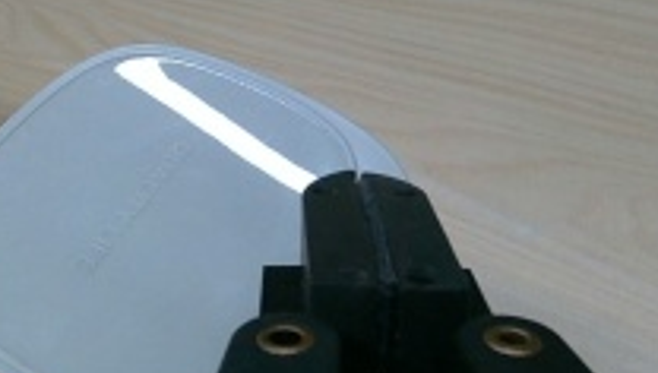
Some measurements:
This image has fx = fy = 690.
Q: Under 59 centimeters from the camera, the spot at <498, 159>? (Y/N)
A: Y.
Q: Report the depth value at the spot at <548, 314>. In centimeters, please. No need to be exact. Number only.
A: 23
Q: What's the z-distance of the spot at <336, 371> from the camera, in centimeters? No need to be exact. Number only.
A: 7
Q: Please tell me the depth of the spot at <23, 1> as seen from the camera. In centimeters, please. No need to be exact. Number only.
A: 41
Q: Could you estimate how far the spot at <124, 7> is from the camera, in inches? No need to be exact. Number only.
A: 15
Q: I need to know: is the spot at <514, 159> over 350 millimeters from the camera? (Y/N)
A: N.
